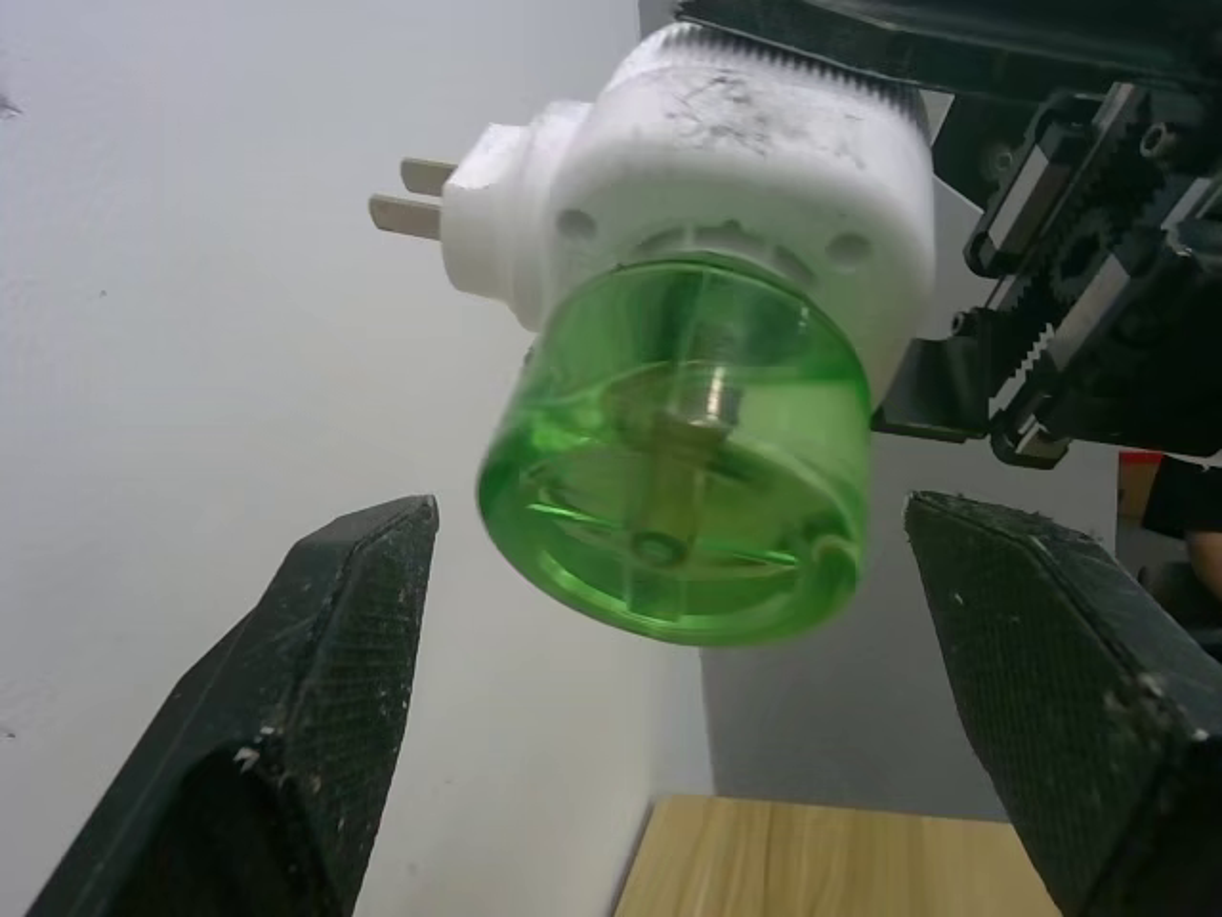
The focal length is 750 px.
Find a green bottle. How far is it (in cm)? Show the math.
Position in the image: (673, 478)
Edge pixels: (625, 629), (775, 277)
Size in pixels = sqrt((775 - 625)^2 + (629 - 277)^2) = 383 px
Real size: about 4.7 cm
Depth = focal length * real size / size in pixels = 750 * 4.7 / 383 = 9.2 cm
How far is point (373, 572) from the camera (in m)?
0.078
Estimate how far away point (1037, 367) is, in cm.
12.7
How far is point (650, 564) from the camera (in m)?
0.091
